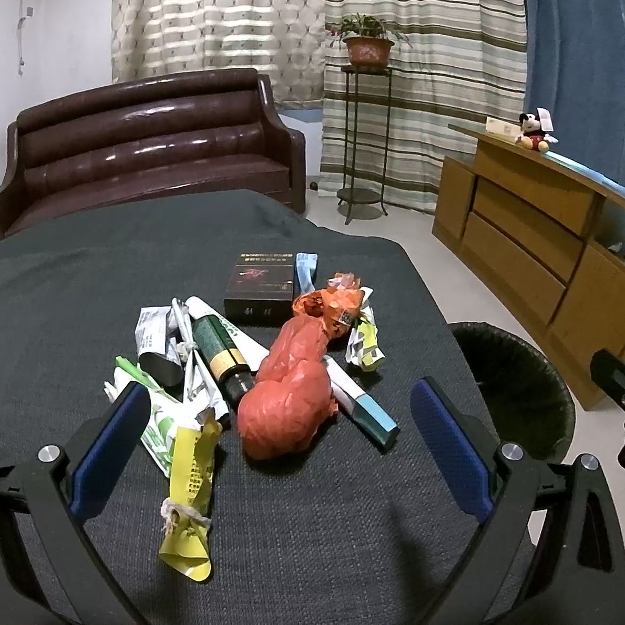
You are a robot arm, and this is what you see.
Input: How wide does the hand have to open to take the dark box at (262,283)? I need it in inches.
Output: Something like 2.2 inches.
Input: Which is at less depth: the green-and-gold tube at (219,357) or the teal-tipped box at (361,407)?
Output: Looks like the teal-tipped box.
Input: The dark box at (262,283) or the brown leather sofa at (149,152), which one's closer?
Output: Closer: the dark box
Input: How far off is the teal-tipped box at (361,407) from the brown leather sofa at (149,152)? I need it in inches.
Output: 80.4 inches
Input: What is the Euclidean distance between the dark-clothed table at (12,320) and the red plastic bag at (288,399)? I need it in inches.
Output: My estimate is 12.4 inches.
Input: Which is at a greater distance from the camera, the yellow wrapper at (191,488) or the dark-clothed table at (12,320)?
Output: The dark-clothed table is farther.
